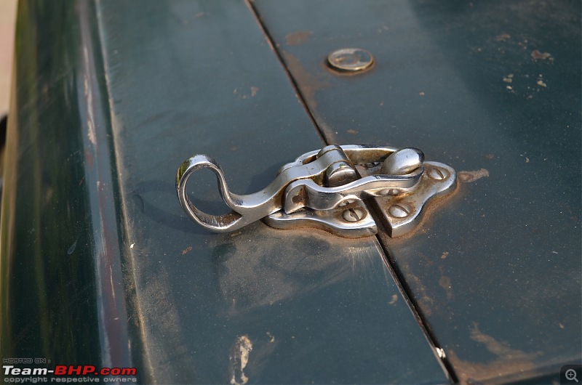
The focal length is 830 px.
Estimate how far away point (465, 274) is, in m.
0.355
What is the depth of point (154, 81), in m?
0.472
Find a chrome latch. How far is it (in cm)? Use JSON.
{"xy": [331, 192], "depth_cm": 37.0}
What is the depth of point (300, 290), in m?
0.358
